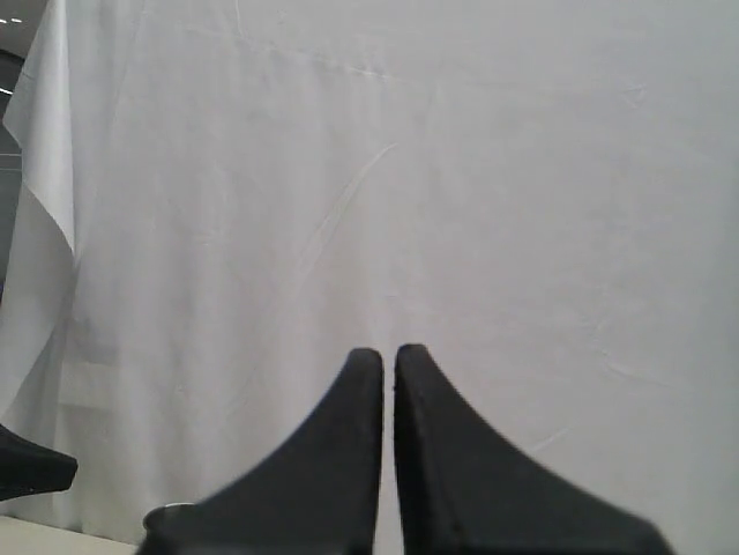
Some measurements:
Depth to the white curtain at (462, 174), please.
Approximately 0.811 m.

What's the distance to pixel (127, 324) from the camera position?
Approximately 0.933 m.

Please verify whether the lens is less than 0.5 m from pixel (736, 115). Answer yes or no.
No.

